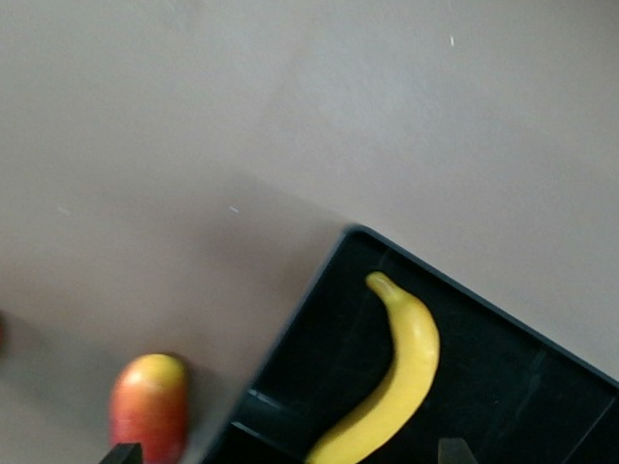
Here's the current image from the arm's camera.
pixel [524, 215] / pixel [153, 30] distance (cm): 34.1
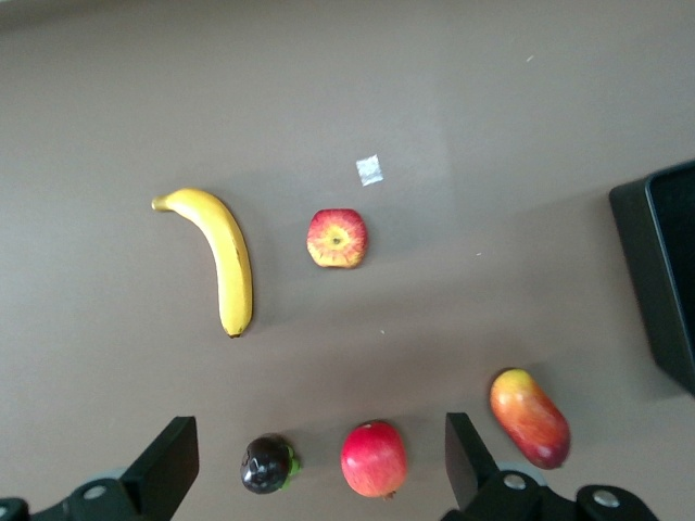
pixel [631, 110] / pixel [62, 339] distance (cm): 74.0
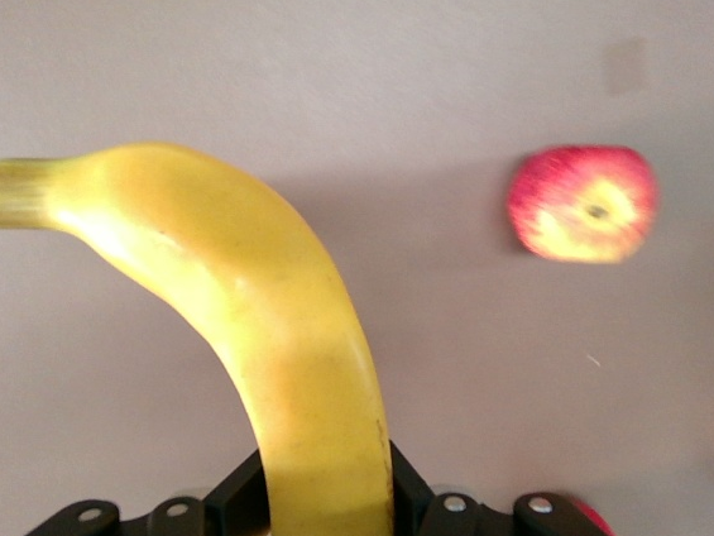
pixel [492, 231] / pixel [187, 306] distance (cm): 23.9
